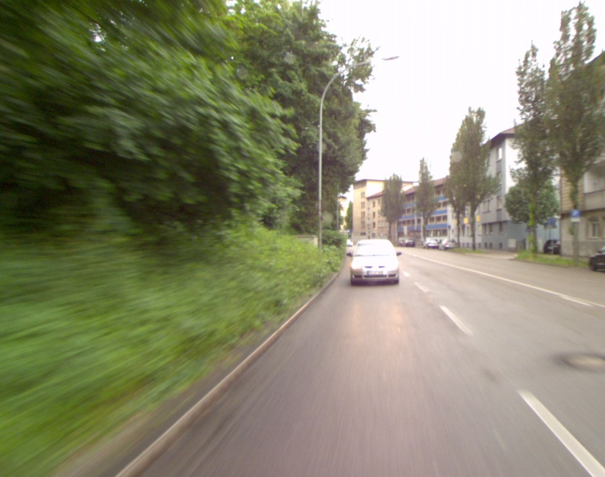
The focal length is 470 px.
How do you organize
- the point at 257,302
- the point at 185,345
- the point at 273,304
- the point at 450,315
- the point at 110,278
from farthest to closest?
the point at 450,315 → the point at 273,304 → the point at 257,302 → the point at 110,278 → the point at 185,345

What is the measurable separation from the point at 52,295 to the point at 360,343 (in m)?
4.25

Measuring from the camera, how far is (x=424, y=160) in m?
76.2

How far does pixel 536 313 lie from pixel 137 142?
8.73 m

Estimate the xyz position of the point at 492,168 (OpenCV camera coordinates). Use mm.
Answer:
(22650, -8225, 52549)

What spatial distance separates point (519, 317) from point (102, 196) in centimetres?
824

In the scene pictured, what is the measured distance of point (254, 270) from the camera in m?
10.1

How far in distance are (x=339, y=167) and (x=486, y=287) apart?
22.1 m

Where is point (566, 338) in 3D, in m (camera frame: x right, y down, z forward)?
(4.55, 1.72, 7.41)

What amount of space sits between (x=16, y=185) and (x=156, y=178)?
1795 millimetres

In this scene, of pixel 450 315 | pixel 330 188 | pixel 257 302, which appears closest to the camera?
pixel 257 302

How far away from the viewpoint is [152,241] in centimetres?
987

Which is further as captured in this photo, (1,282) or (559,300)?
(559,300)

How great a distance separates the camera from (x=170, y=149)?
8202mm

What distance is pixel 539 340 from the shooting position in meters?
7.45

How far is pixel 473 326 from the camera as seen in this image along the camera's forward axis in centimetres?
897

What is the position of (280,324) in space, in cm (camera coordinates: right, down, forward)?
(-30, 158, 888)

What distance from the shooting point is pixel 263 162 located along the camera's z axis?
9.33 meters

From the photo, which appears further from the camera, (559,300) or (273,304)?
(559,300)

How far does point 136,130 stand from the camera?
7885 millimetres

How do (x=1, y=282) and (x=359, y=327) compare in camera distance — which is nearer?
(x=1, y=282)

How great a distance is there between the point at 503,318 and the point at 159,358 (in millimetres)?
7441

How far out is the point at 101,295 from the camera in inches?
206
